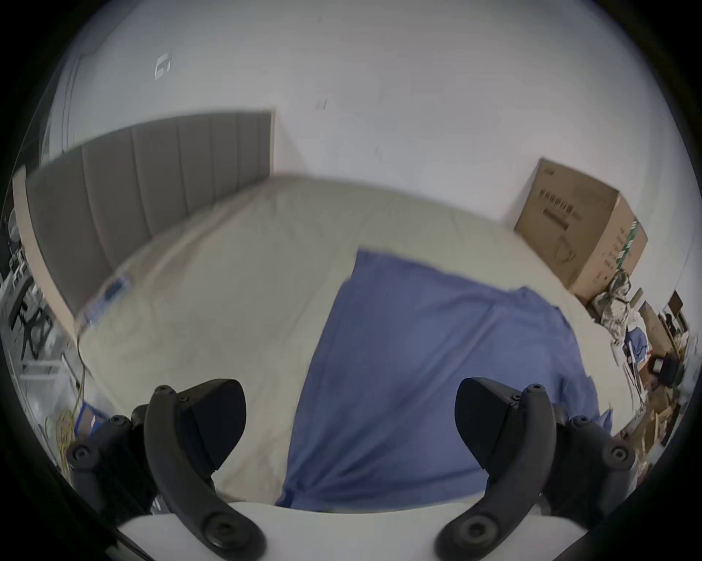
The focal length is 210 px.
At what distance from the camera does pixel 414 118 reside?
78.4 cm

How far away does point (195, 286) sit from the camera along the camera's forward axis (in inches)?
12.49

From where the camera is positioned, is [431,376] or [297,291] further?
[297,291]

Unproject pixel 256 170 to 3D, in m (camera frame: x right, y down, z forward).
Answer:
(-0.467, -0.546, 0.854)

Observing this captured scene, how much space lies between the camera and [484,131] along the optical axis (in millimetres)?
732

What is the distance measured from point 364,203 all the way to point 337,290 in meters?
0.50

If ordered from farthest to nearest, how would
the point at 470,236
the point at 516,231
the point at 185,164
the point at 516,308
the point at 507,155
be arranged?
the point at 516,231 → the point at 507,155 → the point at 470,236 → the point at 185,164 → the point at 516,308

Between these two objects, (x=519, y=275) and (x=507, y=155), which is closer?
(x=519, y=275)

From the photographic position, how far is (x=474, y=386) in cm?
7.4

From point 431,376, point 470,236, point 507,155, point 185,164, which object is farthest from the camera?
point 507,155

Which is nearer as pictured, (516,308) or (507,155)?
(516,308)

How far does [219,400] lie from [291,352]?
20.7 centimetres

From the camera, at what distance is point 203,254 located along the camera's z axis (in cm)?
39.0

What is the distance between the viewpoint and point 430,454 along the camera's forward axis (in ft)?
0.57

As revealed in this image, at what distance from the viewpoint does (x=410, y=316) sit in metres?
0.34

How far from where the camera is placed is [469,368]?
270 mm

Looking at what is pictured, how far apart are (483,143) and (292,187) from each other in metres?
0.99

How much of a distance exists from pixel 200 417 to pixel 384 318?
0.30 metres

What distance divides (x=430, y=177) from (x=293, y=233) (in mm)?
850

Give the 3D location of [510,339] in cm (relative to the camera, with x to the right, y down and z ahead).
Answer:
(31.7, 11.6, 32.4)

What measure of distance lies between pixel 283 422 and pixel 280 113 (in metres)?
1.29

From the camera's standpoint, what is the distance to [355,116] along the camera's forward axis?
0.83 meters

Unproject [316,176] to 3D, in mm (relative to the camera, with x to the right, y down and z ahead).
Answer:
(-186, -563, 1017)
